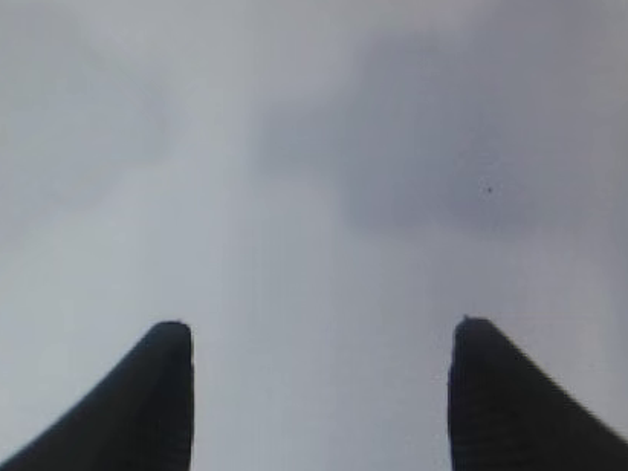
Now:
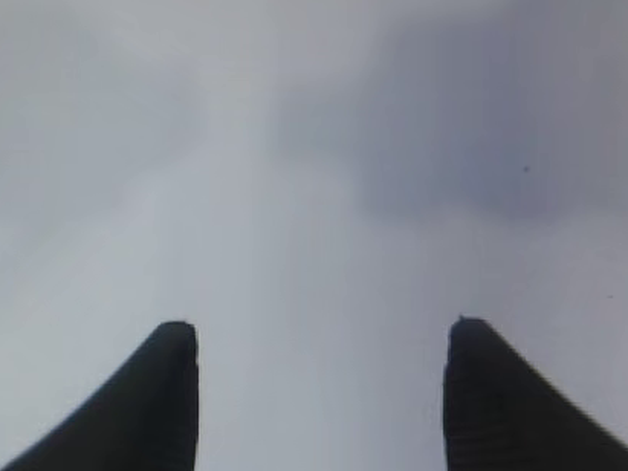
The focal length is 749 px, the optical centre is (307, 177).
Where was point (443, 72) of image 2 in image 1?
[411, 93]
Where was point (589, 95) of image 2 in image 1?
[551, 119]
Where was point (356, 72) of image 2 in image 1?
[325, 90]
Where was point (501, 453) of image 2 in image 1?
on the gripper
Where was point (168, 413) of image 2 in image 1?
on the gripper
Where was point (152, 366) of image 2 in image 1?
on the gripper
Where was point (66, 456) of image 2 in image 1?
on the gripper
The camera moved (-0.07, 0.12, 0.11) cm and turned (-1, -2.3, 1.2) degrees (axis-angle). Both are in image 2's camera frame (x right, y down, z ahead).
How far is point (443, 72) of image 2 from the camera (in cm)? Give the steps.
In image 1: (411, 93)
Lens distortion: small
With the camera's turn undone = (411, 93) rotated by (1, 2.3, -1.2) degrees = (440, 77)
Parallax in y = 77 - 72 = 5 px, too small to triangulate
Depth by eye ≈ 24.3 cm
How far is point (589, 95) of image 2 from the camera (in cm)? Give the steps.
In image 1: (551, 119)
Lens distortion: small
With the camera's turn undone = (551, 119) rotated by (1, 2.3, -1.2) degrees = (584, 99)
Parallax in x = 584 - 589 = -5 px, too small to triangulate
Depth by eye ≈ 24.6 cm
